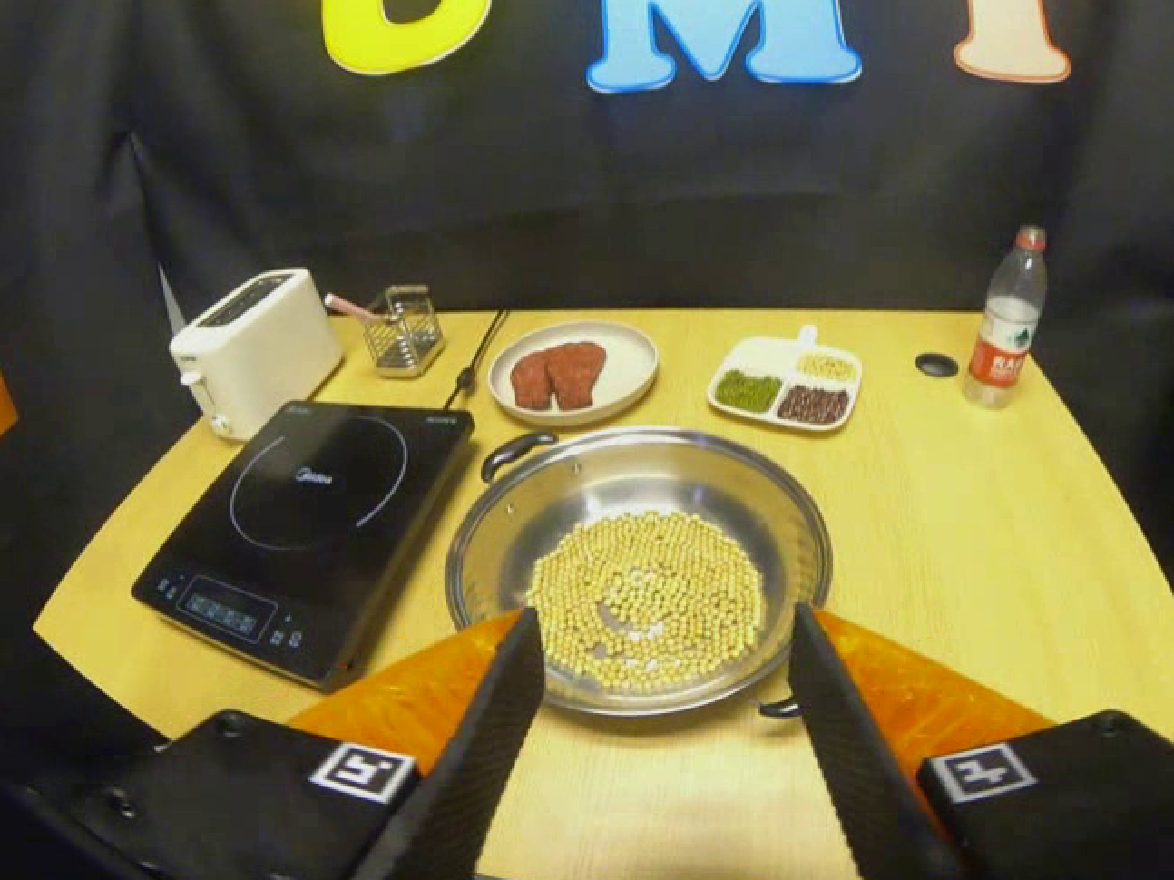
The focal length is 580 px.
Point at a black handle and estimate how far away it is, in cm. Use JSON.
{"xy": [516, 447], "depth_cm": 48.0}
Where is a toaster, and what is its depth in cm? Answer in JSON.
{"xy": [258, 351], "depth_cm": 58.7}
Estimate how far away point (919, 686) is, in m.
0.097
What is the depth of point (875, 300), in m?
0.796
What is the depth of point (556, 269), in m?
0.821
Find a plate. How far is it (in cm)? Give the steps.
Pixel: (630, 369)
Edges: (489, 388), (658, 360)
Size in pixels = √((658 - 489)² + (388 - 360)²) = 171 px
Physical size ≈ 20.6 cm
Distance from the camera = focal length · physical size / size in pixels = 580 · 20.6 / 171 = 69.9 cm
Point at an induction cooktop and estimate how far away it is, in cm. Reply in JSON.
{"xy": [274, 574], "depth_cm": 37.6}
